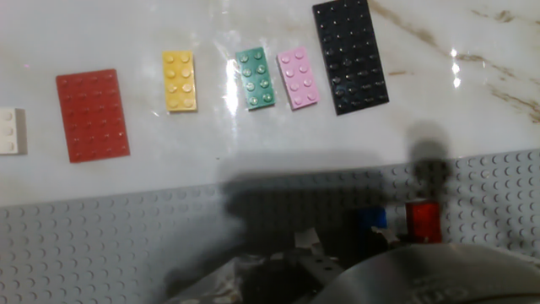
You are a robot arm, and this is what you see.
Width of the larger red plate at [93, 116] please. No need to be exact. Answer in a sentence. Measured across, the larger red plate at [93, 116] comes to 32 mm.
Whats the length of the larger red plate at [93, 116]
No need to be exact. Answer in a sentence. Based on the photo, the length of the larger red plate at [93, 116] is estimated at 48 mm.
I'd like the distance from the camera to the red small Lego block at [422, 218]. No need to be exact. Answer in a sentence. The estimated depth of the red small Lego block at [422, 218] from the camera is 225 mm.
